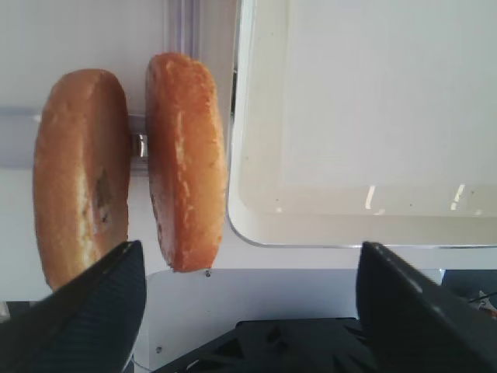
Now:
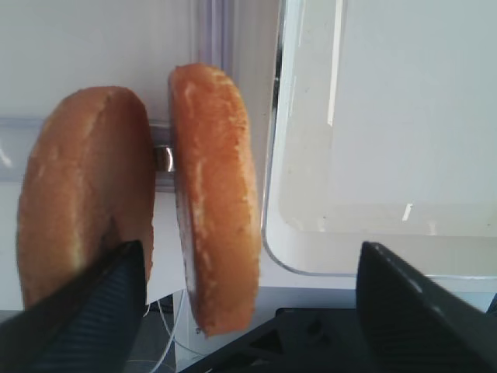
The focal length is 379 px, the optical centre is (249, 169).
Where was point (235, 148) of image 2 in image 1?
[206, 103]
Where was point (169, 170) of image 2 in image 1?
[142, 155]
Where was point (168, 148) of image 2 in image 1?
[141, 135]
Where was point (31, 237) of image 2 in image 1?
[46, 168]
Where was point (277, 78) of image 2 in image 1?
[235, 71]
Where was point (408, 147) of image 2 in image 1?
[343, 137]
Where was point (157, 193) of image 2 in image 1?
[131, 177]
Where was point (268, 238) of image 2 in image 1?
[230, 212]
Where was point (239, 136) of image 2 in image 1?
[209, 96]
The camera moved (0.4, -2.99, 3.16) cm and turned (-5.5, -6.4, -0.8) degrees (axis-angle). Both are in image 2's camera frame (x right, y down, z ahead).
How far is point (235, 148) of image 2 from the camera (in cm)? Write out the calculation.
Same point in image 1: (206, 103)
Lens distortion: small
With the camera's turn undone = (206, 103) rotated by (5.5, 6.4, 0.8) degrees = (249, 65)
Disparity in y = 65 - 148 = -83 px
Pixels from centre = 65 - 169 = -104 px
Depth = (focal length * move down - pixels from centre * move ahead) / disparity = (379 * (-2.99) - (-104) * 3.16) / (-83) = (-1133.21 - (-328.64)) / (-83) = -804.57 / (-83) = 9.7 cm
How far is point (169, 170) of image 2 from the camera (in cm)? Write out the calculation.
Same point in image 1: (142, 155)
Lens distortion: small
With the camera's turn undone = (142, 155) rotated by (5.5, 6.4, 0.8) degrees = (186, 118)
Disparity in y = 118 - 170 = -52 px
Pixels from centre = 118 - 169 = -51 px
Depth = (focal length * move down - pixels from centre * move ahead) / disparity = (379 * (-2.99) - (-51) * 3.16) / (-52) = (-1133.21 - (-161.16)) / (-52) = -972.05 / (-52) = 18.7 cm
